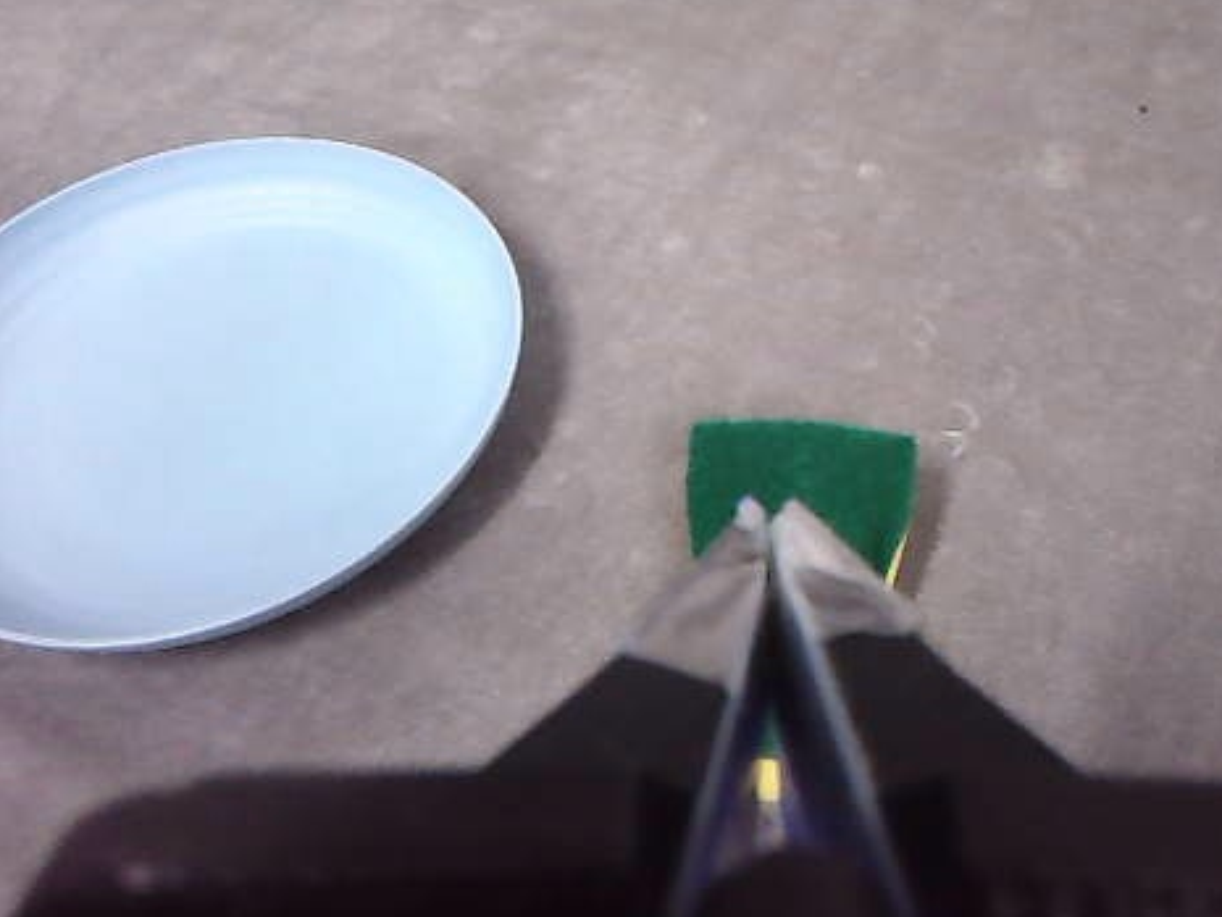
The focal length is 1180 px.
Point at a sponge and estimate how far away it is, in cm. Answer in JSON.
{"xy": [847, 471], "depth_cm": 34.3}
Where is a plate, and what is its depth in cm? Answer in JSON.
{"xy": [216, 371], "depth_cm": 40.1}
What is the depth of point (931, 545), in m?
0.367
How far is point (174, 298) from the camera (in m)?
0.421
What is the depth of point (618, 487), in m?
0.380
